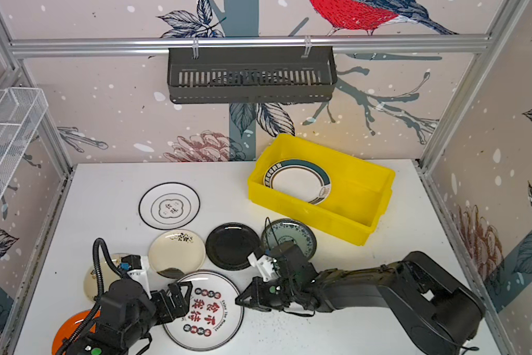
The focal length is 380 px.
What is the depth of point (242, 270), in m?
0.978
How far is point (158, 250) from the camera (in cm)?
102.8
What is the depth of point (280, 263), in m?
0.791
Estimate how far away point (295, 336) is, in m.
0.882
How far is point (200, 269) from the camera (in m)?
0.989
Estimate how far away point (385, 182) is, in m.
1.110
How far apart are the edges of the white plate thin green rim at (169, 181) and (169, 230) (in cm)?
16.6
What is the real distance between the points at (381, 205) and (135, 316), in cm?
70.8
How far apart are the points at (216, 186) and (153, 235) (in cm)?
25.9
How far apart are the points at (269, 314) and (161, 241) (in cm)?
35.1
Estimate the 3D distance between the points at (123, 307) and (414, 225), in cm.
86.2
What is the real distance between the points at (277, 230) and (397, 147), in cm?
51.2
